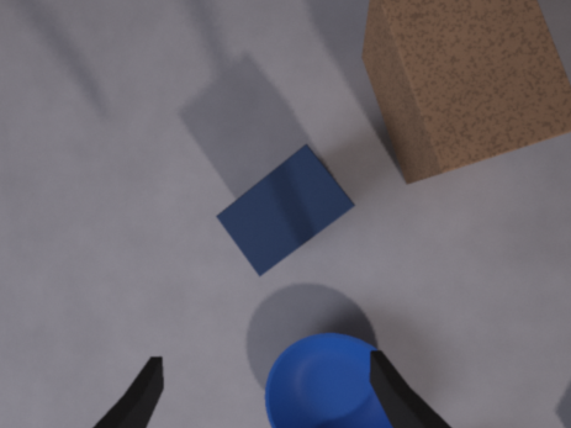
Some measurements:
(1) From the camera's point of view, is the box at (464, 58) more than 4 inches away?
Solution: yep
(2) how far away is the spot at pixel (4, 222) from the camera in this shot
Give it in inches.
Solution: I'd estimate 12.9 inches.
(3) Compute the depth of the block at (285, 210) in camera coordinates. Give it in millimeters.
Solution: About 212 millimeters from the camera.
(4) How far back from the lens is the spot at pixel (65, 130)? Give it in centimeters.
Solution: It's roughly 31.5 centimeters from the lens.
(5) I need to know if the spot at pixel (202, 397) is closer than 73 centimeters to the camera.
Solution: yep
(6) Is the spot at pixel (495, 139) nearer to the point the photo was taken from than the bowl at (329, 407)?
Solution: yep
